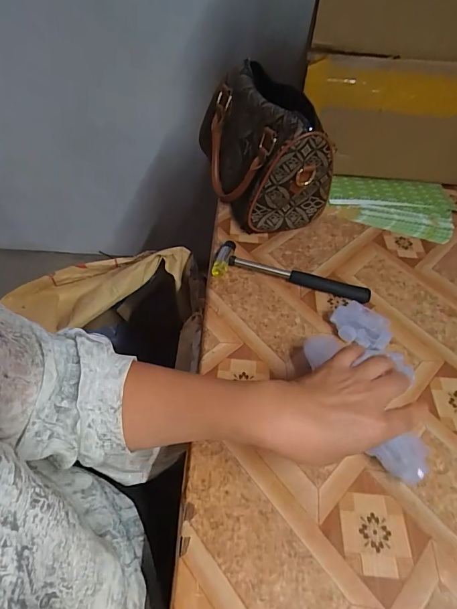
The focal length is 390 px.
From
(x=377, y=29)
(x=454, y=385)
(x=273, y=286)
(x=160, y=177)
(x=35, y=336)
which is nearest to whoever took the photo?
(x=35, y=336)

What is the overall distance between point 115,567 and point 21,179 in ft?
5.822

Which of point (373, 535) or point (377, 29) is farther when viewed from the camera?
point (377, 29)

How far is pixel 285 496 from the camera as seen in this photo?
348 mm

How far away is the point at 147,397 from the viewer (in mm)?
307

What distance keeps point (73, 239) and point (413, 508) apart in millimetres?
1861

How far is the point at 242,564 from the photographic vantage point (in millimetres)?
312

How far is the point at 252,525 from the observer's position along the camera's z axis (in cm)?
33.1

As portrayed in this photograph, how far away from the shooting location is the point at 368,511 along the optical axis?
1.134 ft

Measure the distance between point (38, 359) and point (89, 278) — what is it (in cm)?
44.2

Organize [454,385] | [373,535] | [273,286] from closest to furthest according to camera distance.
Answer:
[373,535]
[454,385]
[273,286]

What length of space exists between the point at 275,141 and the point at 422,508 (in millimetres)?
452

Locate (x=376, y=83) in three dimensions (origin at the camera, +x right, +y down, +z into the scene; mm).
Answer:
(239, -357, 621)

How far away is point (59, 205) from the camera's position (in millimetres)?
1774

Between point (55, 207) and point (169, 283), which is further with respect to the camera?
point (55, 207)

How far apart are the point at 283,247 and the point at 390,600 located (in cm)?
42.5

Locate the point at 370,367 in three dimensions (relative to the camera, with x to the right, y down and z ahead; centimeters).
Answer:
(11.9, 5.3, 32.3)

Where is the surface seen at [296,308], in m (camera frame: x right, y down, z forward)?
(0.088, 0.005, 0.500)

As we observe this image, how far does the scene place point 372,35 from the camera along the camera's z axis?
74.0 cm

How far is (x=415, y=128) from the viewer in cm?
64.7

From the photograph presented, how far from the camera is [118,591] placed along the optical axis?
299 millimetres

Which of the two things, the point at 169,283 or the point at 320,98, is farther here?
the point at 169,283

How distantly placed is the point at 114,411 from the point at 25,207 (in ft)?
5.668
